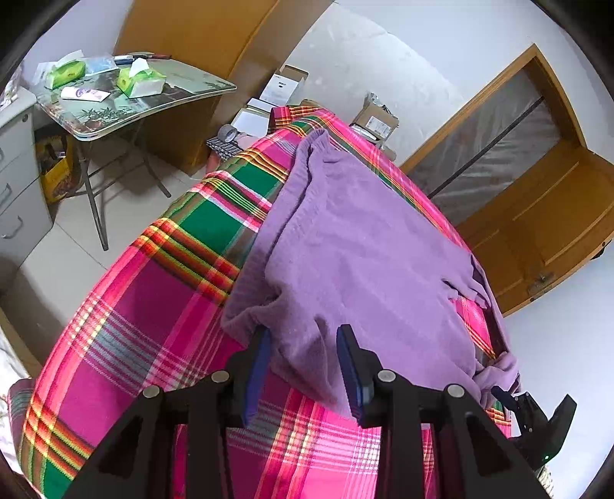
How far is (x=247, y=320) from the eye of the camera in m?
0.125

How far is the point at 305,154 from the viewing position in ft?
0.842

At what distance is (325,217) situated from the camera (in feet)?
0.697

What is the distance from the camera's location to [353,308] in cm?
18.2

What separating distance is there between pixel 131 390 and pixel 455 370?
29.5 cm

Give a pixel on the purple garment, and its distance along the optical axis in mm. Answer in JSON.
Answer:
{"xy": [345, 250], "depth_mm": 208}

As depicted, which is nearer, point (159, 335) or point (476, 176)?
point (159, 335)

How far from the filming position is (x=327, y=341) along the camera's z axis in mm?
144

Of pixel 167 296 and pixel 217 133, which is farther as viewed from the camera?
pixel 217 133

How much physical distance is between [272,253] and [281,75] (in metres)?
1.340

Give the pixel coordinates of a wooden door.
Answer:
[537, 215]

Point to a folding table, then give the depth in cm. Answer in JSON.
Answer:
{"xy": [184, 98], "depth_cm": 43.0}

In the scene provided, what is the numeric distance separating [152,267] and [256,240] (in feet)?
0.247

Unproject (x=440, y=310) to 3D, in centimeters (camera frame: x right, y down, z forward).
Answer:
(16.9, 5.1, 25.6)

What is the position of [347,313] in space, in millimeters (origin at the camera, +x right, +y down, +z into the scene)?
(33, 34, 177)

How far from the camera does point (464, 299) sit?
38.1 centimetres

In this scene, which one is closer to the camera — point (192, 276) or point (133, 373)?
point (133, 373)

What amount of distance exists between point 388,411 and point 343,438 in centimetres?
9.8

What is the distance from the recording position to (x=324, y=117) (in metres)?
0.436

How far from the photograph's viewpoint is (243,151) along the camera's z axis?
0.223 m
